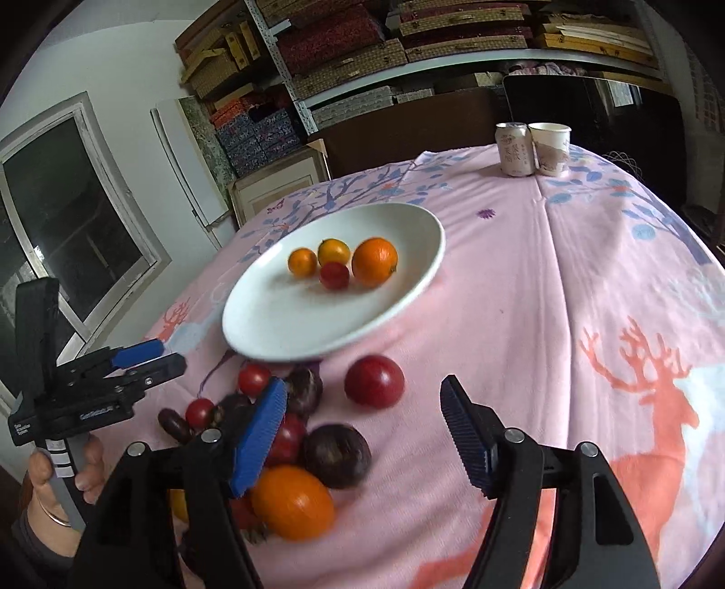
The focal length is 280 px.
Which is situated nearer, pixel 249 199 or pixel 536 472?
pixel 536 472

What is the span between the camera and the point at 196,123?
115.1 cm

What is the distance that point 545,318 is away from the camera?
17.9 centimetres

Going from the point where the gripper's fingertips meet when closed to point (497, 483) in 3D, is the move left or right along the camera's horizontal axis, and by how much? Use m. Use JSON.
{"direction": "right", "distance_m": 0.036}

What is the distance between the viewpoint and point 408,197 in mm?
442

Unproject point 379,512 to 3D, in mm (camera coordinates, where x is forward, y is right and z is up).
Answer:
(124, 8, -112)

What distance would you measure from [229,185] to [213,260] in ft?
3.703

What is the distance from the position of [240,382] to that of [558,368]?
0.243m

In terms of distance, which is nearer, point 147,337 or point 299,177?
point 147,337

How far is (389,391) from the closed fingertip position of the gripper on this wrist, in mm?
42

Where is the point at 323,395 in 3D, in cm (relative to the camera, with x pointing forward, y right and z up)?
(20.4, -3.1, -6.6)

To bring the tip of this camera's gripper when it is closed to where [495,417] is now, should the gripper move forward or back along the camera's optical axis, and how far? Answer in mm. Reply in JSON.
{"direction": "back", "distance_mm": 48}

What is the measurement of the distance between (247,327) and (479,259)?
0.253 meters

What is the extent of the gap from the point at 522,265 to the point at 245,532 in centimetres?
30.9

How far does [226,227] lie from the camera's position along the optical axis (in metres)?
1.486

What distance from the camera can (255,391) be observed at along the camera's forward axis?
0.696 feet

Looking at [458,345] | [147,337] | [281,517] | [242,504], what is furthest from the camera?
[147,337]

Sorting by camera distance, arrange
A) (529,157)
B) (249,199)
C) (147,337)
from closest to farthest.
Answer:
1. (529,157)
2. (147,337)
3. (249,199)

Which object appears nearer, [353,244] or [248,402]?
[248,402]

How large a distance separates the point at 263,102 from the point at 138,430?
1.770 metres

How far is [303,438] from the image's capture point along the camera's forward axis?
156 mm

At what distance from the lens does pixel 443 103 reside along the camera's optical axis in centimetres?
89.9

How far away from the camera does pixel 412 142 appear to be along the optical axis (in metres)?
1.056

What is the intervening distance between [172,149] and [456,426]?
1.704 meters

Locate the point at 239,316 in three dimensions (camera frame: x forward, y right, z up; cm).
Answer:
(29.6, -14.3, -0.8)

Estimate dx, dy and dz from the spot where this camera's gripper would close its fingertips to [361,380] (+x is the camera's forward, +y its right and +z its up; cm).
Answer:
(4.0, -0.3, -0.8)

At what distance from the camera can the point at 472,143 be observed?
0.968 m
